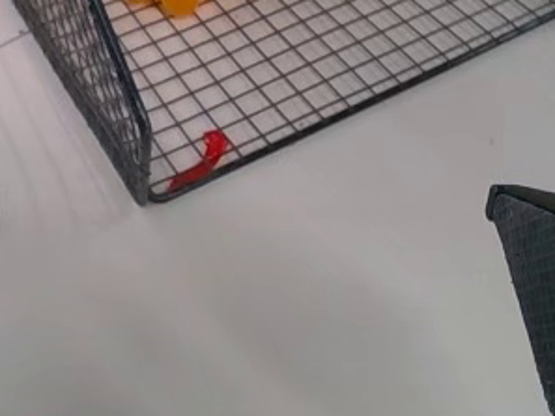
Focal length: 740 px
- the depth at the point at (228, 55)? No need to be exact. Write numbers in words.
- three hundred seventeen millimetres
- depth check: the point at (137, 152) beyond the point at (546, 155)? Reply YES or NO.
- NO
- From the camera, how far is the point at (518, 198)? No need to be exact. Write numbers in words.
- one hundred six millimetres
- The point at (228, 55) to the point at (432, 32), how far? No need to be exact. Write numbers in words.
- eighty-eight millimetres
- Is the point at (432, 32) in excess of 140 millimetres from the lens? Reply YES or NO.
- YES
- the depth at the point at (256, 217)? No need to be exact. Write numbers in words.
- two hundred sixty-six millimetres
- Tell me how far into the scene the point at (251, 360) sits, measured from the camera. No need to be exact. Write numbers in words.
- two hundred thirty-five millimetres
